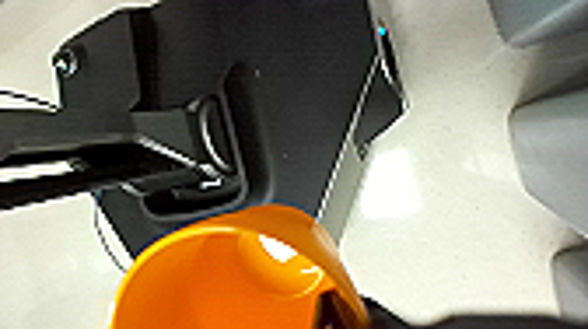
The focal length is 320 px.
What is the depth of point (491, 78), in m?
0.643
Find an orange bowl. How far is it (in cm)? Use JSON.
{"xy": [236, 274], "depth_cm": 18.0}
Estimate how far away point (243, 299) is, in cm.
17.5
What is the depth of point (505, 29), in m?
0.561
